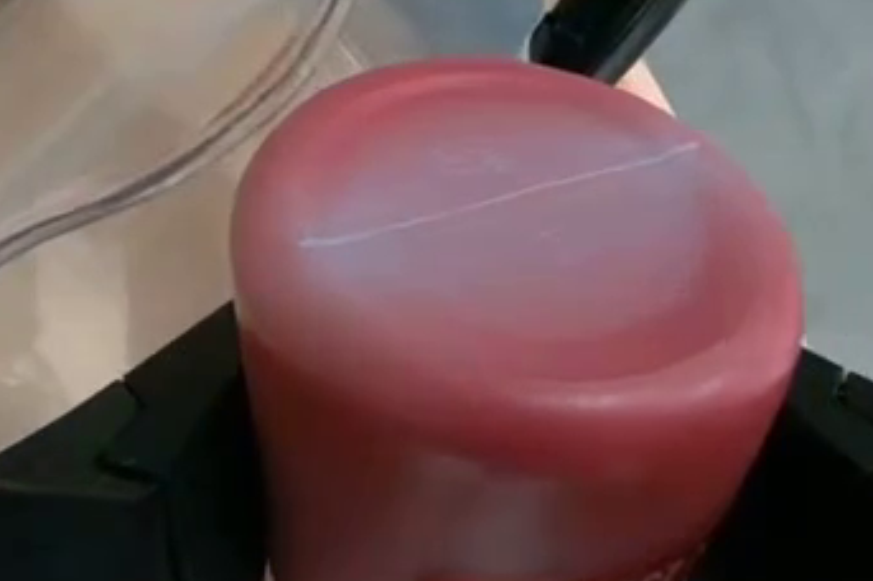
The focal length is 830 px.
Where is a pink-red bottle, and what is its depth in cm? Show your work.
Pixel: (520, 284)
Edges: (245, 350), (797, 350)
Apparent size = 797 − 245 = 552 px
Actual size ≈ 4.3 cm
Distance = focal length × actual size ÷ apparent size = 830 × 4.3 ÷ 552 = 6.5 cm
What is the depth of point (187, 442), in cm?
6.4
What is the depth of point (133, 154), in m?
0.163
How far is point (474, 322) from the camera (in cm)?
6.0
